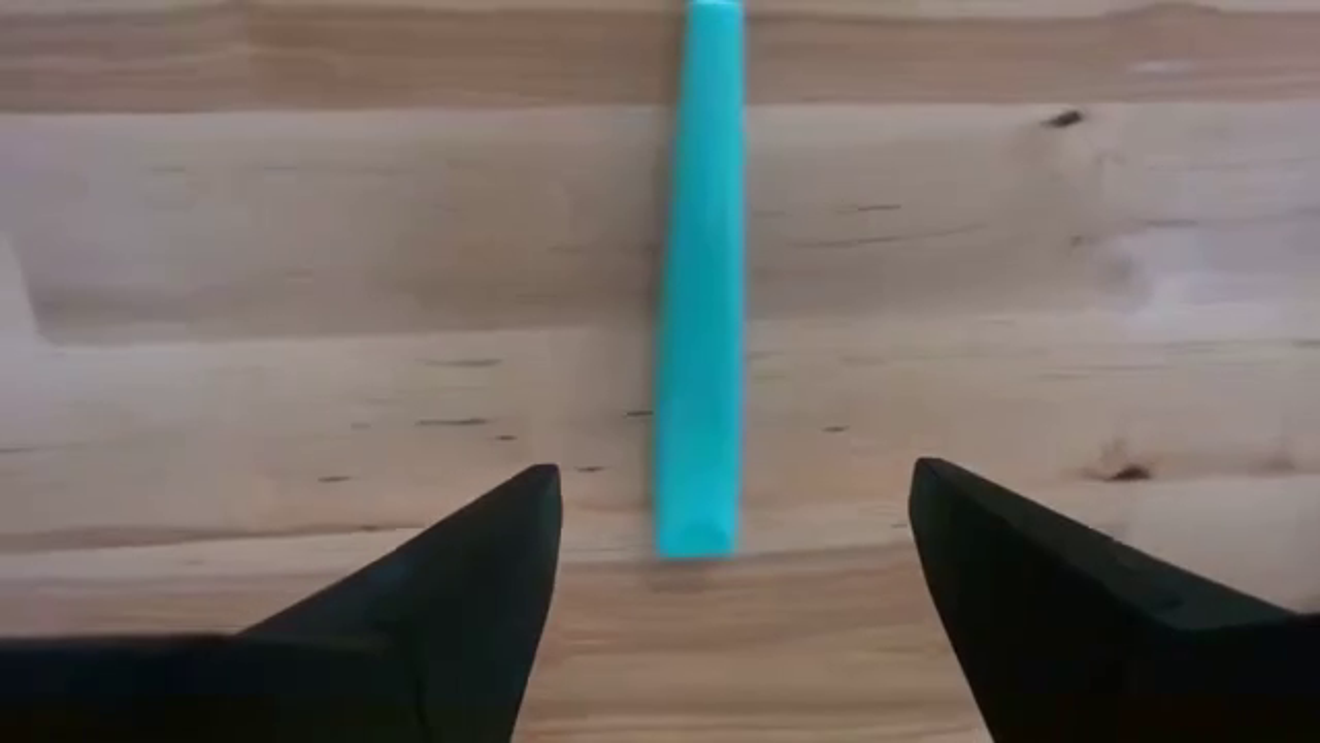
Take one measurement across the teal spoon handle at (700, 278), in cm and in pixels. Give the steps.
True size ≈ 1.6 cm
Endpoints: (663, 278), (743, 280)
Size in pixels = √((743 - 663)² + (280 - 278)²) = 80 px
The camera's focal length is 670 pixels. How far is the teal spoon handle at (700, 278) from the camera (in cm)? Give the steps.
Depth = focal length × true size / size in pixels = 670 × 1.6 / 80 = 13.4 cm
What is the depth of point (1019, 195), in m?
0.14
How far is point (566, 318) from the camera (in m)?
0.14
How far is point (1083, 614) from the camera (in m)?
0.07
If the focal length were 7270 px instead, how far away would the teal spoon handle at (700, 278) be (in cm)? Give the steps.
Depth = focal length × true size / size in pixels = 7270 × 1.6 / 80 = 145.4 cm
